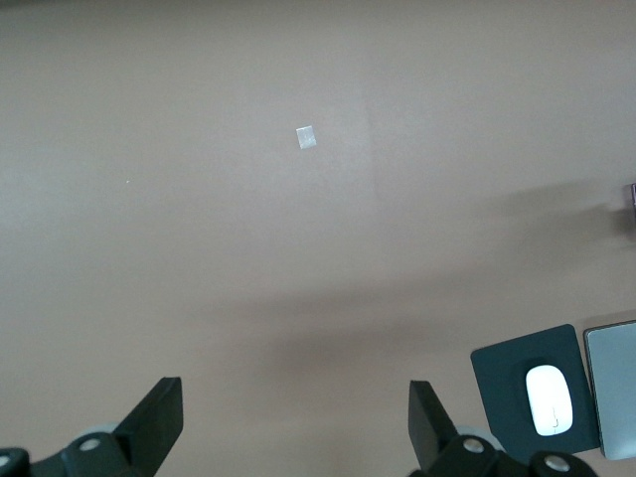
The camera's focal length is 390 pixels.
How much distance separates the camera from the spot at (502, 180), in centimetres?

I'd say 56.5 centimetres.

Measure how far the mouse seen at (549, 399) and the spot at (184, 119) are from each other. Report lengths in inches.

27.1 inches

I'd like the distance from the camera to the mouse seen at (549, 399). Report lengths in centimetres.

The camera is 57.2 centimetres from the mouse seen at (549, 399).

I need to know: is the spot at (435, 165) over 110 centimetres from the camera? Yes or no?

no

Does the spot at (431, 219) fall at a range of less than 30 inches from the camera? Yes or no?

yes

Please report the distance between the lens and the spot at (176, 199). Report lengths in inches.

Around 23.0 inches.

